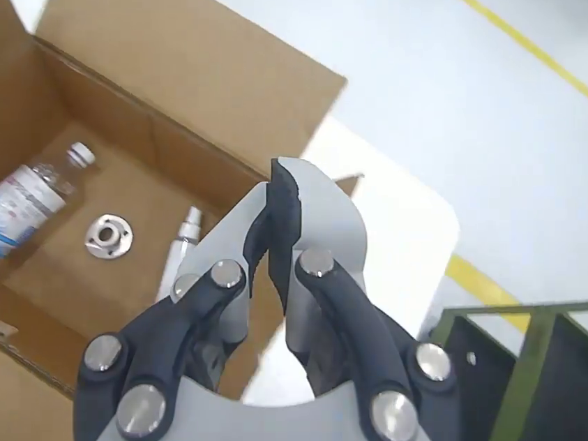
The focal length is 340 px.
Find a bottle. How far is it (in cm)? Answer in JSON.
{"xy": [10, 213], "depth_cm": 35.8}
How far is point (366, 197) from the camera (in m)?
0.53
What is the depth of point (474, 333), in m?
1.00
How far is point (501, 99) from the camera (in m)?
1.64
